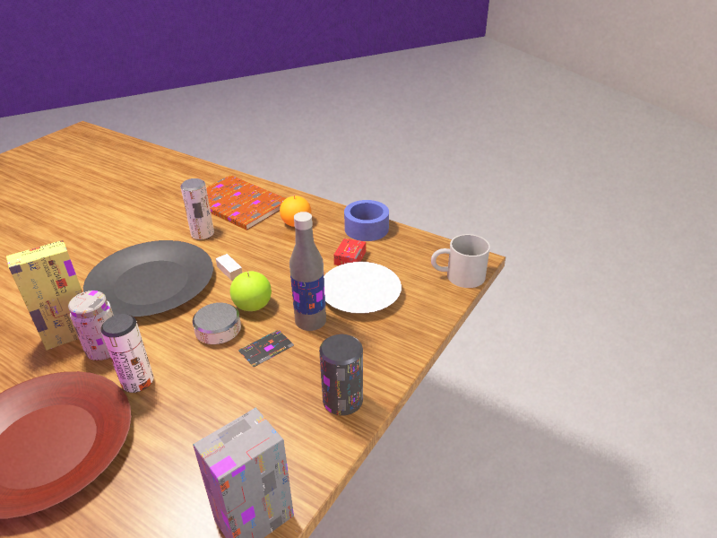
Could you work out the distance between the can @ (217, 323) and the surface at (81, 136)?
~3.5 ft.
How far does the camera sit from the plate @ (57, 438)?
~3.0 ft.
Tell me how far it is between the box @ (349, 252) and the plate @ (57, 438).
~2.1 ft.
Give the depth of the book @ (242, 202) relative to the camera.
~4.7 ft.
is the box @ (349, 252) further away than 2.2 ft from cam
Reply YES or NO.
YES.
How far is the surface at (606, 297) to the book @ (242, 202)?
~5.0 ft.
